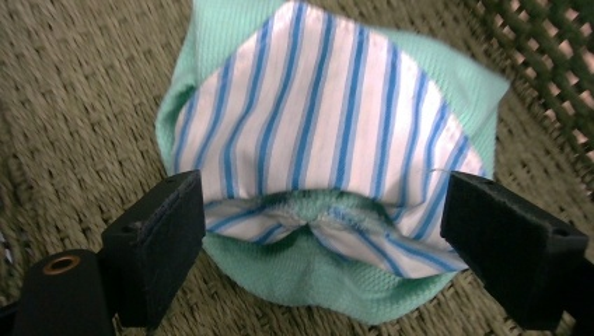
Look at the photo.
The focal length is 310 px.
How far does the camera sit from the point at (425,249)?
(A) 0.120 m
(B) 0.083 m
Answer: A
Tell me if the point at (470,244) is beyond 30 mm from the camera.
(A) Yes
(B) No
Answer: A
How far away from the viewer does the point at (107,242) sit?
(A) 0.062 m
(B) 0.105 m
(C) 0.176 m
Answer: A
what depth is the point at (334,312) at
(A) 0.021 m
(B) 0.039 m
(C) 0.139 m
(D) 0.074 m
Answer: C
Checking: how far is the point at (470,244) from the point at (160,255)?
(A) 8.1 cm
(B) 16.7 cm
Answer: A
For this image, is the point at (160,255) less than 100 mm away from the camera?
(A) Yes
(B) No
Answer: A
